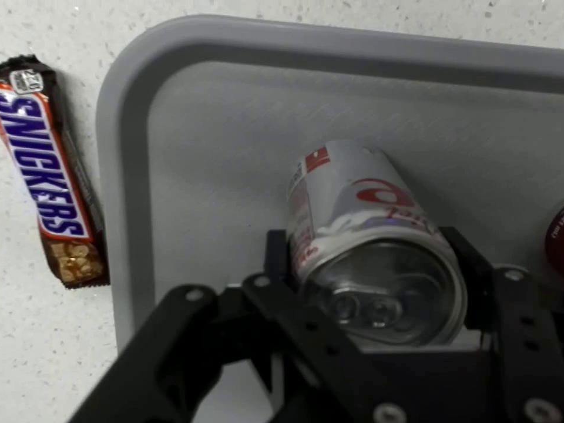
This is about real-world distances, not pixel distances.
> Q: distance between the spot at (334, 352) and the spot at (227, 173)?
roughly 6 inches
> Which is further off, the spot at (116, 389) or the spot at (227, 173)?
the spot at (227, 173)
> Estimate how far from the lens the spot at (450, 86) is.
roughly 8 inches
